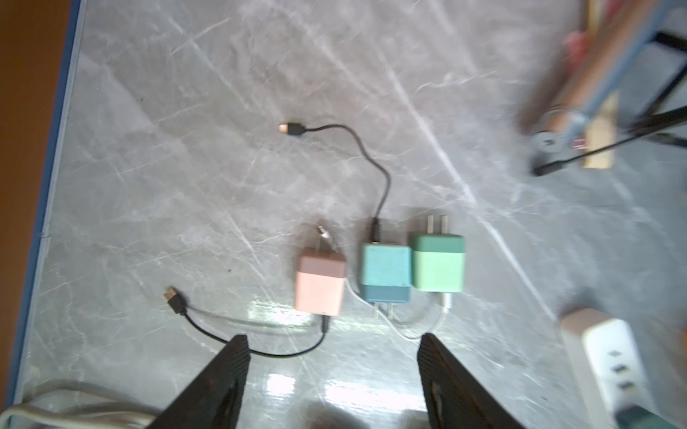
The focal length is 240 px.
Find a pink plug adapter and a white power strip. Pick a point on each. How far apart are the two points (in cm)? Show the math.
Pink plug adapter: pixel (320, 274), depth ≈ 19.8 cm
White power strip: pixel (597, 335), depth ≈ 20.6 cm
Offset in the image plane ≈ 24.3 cm
Depth offset = 20.6 - 19.8 = 0.8 cm
Total distance = √(offset in the image plane² + depth offset²) = √(24.3² + 0.8²) = 24.3 cm
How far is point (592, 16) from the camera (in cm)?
23.3
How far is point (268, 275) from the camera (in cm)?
22.5
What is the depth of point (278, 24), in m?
0.233
